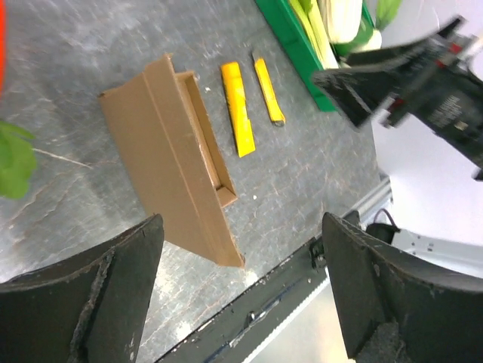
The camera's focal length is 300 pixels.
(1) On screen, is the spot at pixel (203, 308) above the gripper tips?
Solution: no
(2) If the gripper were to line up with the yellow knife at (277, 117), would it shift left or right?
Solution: right
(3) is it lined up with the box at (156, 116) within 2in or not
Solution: no
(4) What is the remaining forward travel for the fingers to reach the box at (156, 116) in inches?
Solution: about 5.4in
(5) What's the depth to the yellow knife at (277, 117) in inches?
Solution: about 21.9in
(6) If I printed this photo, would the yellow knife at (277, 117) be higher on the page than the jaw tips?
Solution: yes
